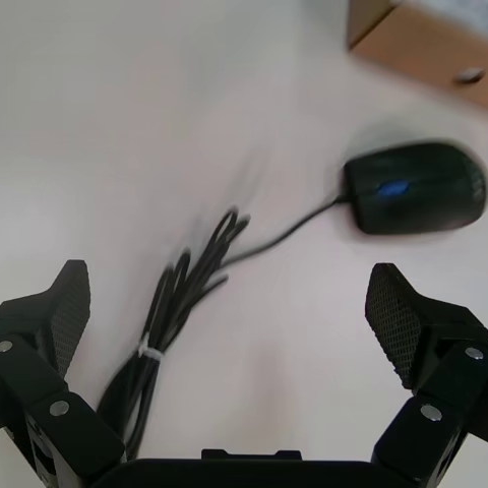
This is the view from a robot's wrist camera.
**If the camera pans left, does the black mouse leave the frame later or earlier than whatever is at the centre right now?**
Earlier.

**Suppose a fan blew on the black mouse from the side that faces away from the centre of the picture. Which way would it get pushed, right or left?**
Left.

